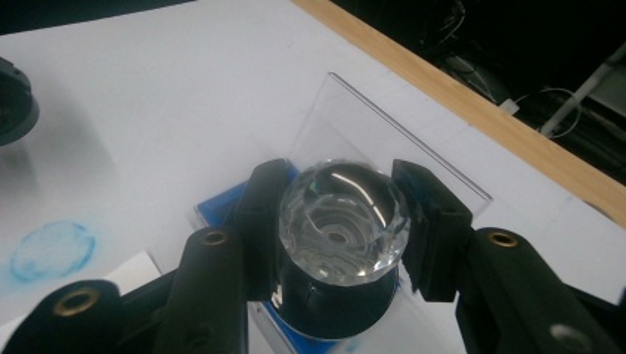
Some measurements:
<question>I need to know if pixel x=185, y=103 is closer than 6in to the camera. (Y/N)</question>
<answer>N.</answer>
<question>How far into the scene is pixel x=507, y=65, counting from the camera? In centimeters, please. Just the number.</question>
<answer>160.8</answer>
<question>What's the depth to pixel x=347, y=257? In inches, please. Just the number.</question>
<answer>3.4</answer>
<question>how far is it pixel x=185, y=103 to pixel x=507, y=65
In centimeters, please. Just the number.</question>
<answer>176.6</answer>
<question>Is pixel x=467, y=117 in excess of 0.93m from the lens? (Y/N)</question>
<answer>N.</answer>
